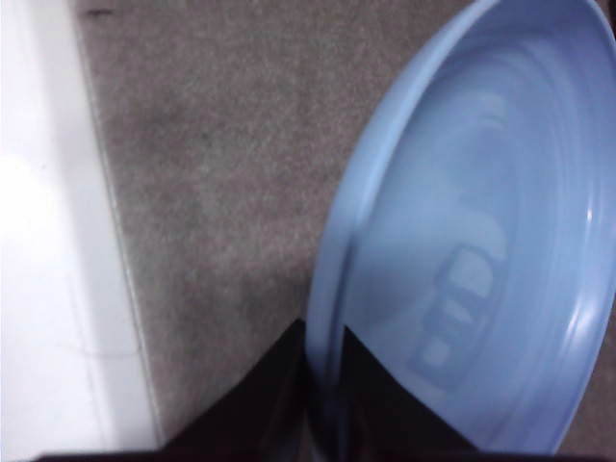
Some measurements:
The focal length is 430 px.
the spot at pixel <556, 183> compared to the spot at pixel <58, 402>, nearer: The spot at pixel <58, 402>.
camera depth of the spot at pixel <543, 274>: 206 mm.
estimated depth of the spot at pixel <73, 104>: 157 mm.
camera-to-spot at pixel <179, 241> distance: 165 mm.
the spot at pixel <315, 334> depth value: 99 mm.
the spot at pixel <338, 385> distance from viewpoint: 95 mm.
